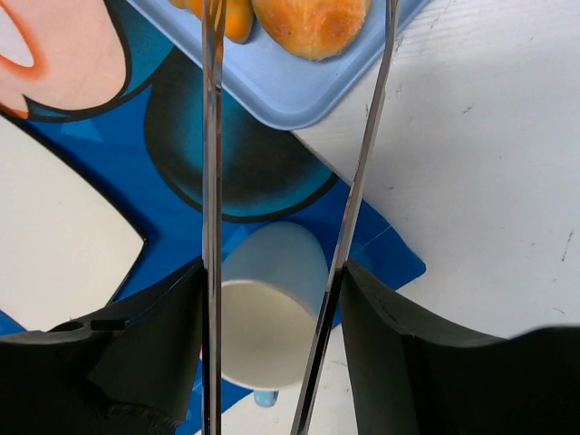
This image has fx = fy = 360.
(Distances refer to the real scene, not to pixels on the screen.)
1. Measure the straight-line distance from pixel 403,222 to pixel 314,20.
~151 millimetres
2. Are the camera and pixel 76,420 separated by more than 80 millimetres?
no
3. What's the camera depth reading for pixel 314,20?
~190 millimetres
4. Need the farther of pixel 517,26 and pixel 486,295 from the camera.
pixel 486,295
